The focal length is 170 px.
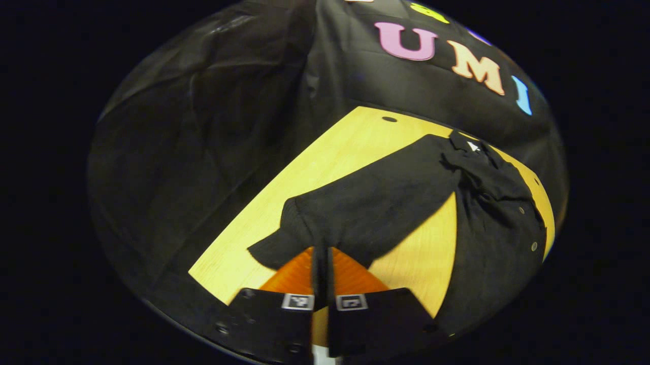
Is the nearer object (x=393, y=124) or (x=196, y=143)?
(x=196, y=143)

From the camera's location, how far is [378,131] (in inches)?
14.62

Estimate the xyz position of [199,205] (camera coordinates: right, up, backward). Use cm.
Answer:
(-28.7, -5.5, -28.3)

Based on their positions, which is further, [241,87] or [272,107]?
[272,107]

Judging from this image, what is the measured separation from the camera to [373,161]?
0.869 ft

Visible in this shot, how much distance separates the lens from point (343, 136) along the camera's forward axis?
0.341 m

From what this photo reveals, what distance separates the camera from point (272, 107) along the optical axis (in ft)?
1.466

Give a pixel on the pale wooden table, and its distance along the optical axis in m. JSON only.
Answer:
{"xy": [335, 151], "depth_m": 0.290}

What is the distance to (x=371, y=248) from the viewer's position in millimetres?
142

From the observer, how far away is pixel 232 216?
1.236 feet

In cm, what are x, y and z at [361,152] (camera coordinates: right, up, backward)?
(6.8, 6.8, -28.9)

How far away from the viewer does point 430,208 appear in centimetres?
17.5

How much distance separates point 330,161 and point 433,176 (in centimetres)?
17.5

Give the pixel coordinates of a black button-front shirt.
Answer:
(488, 213)

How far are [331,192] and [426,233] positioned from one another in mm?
131

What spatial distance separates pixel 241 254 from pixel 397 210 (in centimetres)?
18.2

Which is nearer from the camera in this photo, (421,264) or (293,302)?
(293,302)

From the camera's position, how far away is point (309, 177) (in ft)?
0.766

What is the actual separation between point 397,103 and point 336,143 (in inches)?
22.99
